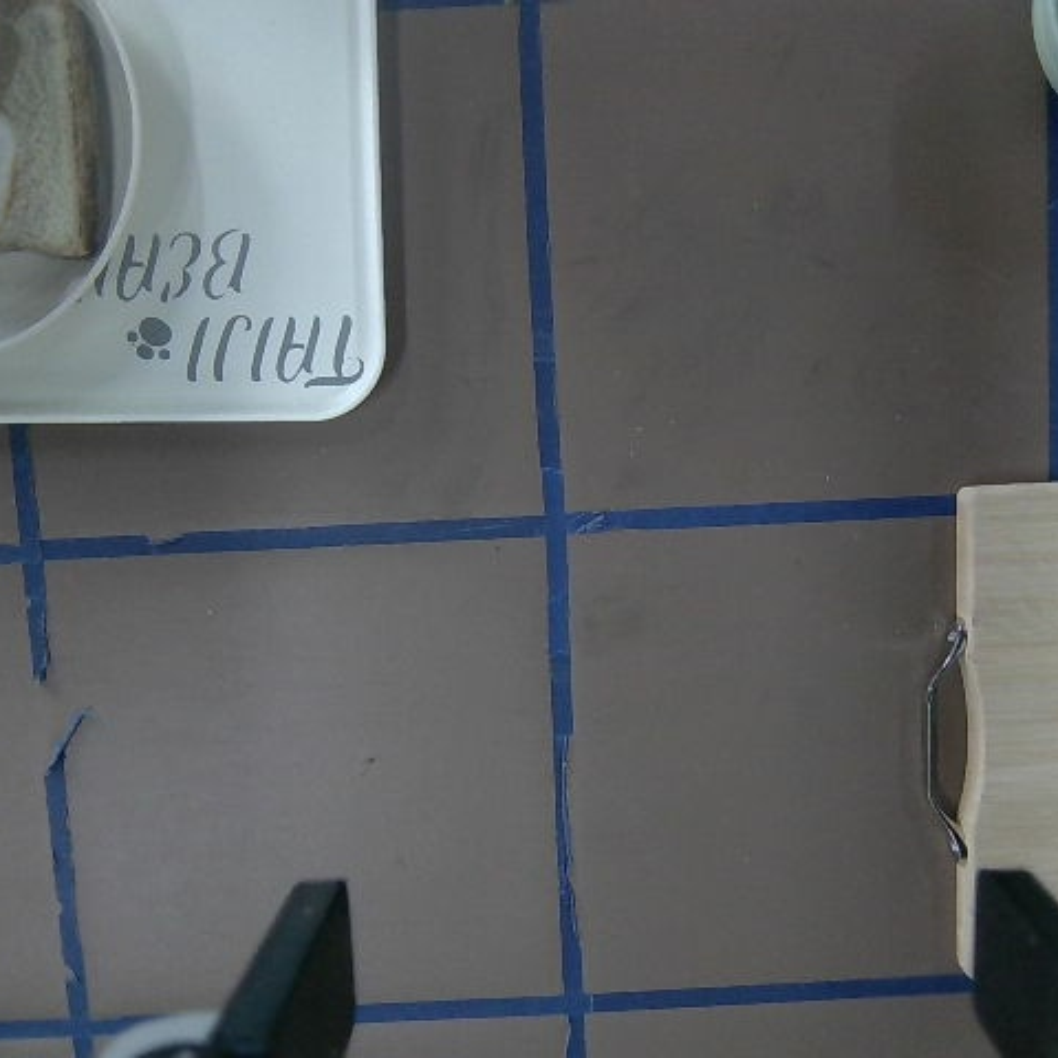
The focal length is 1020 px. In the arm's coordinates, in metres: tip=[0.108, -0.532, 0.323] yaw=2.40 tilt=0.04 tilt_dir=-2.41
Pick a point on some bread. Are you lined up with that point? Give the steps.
Bread: at (49, 104)
Spot straight below the gripper: (605, 616)
Offset right in the picture ≈ -0.232 m
Offset up in the picture ≈ 0.228 m
Picture right, in the arm's axes = (cos(yaw), sin(yaw)) = (cos(2.40), sin(2.40)) = (-0.737, 0.675)
Picture up, in the arm's axes = (-sin(yaw), cos(yaw)) = (-0.675, -0.737)
Move = offset right · picture right + offset up · picture up = -0.232 · (-0.737, 0.675) + 0.228 · (-0.675, -0.737) = (0.017, -0.325) m
New position = tip + move = (0.108, -0.532) + (0.017, -0.325) = (0.125, -0.857) m
Length of the move = √(0.017² + (-0.325)²) = 0.325 m
Lined up (within 0.02 m)? 0.325 ≥ 0.02, so no
